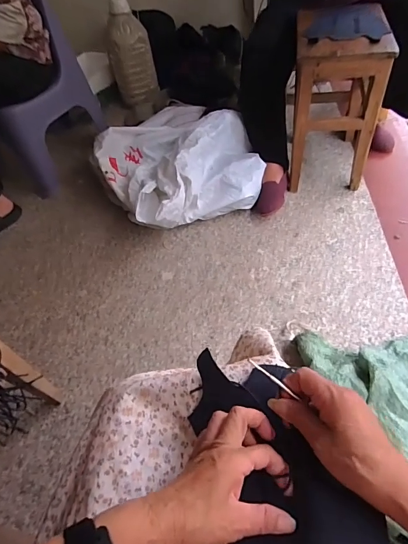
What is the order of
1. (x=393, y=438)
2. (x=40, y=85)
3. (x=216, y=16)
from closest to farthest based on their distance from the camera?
(x=393, y=438) → (x=40, y=85) → (x=216, y=16)

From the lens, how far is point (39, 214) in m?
1.279

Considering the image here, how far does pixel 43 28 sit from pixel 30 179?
0.469 metres

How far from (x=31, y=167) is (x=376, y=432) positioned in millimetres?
1304

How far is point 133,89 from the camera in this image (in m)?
1.618

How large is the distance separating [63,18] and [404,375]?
2.185 metres

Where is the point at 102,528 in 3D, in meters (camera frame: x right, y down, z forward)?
(-0.073, 0.186, 0.266)

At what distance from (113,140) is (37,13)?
0.405 m

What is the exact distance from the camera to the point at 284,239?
3.562ft

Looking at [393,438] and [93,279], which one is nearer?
[393,438]

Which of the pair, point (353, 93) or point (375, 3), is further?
point (353, 93)

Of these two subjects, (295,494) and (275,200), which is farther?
(275,200)

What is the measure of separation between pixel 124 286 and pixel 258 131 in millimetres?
660

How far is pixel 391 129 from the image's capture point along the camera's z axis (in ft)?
4.346

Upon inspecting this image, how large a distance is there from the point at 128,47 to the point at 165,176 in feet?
2.671

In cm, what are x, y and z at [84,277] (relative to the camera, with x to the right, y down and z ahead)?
(-35.6, 1.6, 109.2)

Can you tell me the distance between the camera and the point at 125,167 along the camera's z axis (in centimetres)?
121.3

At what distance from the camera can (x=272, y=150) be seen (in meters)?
1.214

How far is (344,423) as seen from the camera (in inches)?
12.01

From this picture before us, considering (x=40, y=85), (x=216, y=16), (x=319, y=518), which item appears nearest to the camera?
(x=319, y=518)

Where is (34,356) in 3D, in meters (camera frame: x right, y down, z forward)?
(-0.433, 0.217, 0.939)

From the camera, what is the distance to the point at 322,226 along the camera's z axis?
1099mm

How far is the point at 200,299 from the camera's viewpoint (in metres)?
0.991
